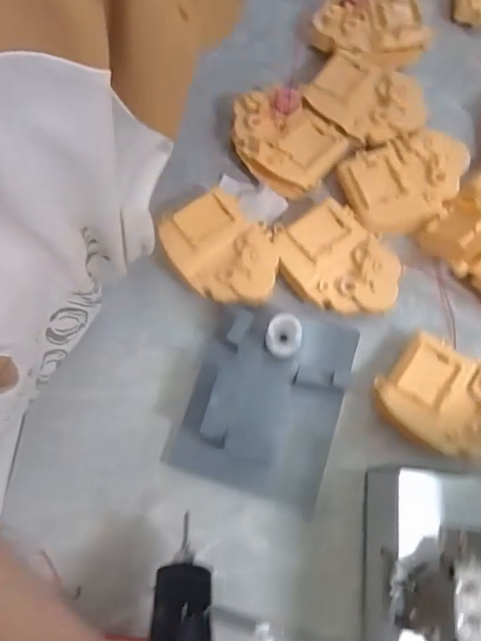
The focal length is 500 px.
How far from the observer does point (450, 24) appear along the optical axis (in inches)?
18.74

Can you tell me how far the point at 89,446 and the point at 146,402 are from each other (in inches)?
2.07

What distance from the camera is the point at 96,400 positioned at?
38.4 centimetres

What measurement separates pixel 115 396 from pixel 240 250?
14.6cm

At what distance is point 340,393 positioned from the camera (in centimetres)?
36.8

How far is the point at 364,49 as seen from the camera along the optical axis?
1.445 feet

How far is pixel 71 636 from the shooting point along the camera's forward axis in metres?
0.280

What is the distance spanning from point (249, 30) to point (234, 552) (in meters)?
0.446

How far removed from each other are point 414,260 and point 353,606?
0.262 m

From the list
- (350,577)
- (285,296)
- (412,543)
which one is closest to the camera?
(412,543)

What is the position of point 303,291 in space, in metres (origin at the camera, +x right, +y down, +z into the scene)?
(0.048, -0.022, 0.383)

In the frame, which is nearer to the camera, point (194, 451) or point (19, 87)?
point (19, 87)

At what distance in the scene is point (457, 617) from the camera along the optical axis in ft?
0.817

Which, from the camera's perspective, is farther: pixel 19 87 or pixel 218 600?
pixel 218 600

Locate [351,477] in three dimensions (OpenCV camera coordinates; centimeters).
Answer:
(8.0, 11.4, 36.5)

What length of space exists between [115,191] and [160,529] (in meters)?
0.236

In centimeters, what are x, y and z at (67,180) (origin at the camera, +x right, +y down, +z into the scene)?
(-8.4, -6.8, 24.6)

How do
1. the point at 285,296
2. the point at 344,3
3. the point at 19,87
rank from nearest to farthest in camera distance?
the point at 19,87 < the point at 285,296 < the point at 344,3

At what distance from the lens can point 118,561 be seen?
35.5 cm

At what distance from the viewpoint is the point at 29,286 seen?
0.268 m

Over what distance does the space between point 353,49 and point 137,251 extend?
0.270 meters

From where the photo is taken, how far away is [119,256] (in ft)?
1.114

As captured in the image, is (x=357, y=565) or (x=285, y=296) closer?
(x=357, y=565)
